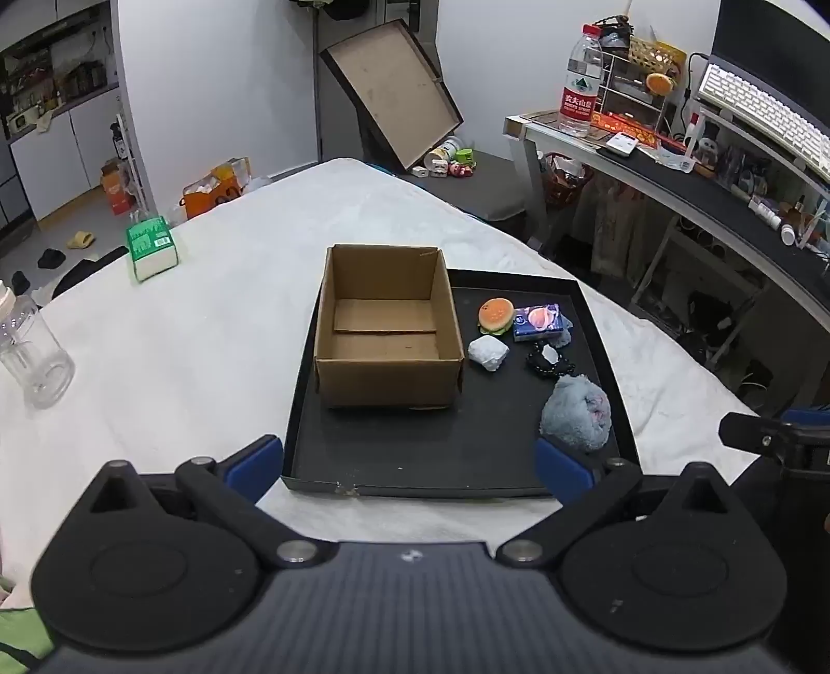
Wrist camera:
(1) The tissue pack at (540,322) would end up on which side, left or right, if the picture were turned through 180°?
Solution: left
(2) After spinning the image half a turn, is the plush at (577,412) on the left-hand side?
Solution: yes
